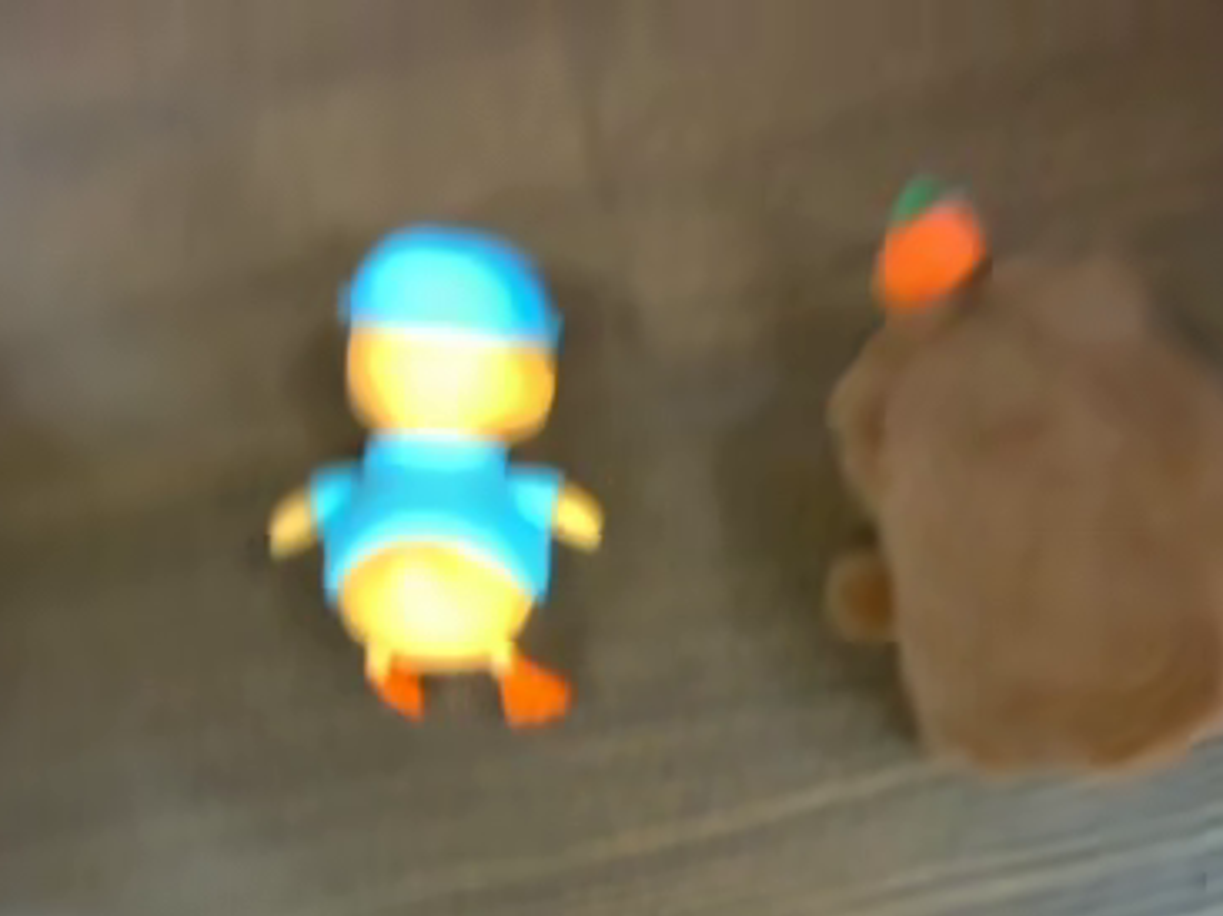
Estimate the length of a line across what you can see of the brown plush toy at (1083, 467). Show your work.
Physical size ≈ 10.0 cm
Edges: (853, 641), (1214, 370)
Size in pixels = √((1214 − 853)² + (641 − 370)²) = 451 px
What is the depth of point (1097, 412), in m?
0.198
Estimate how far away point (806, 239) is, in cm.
28.9
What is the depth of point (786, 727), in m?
0.278
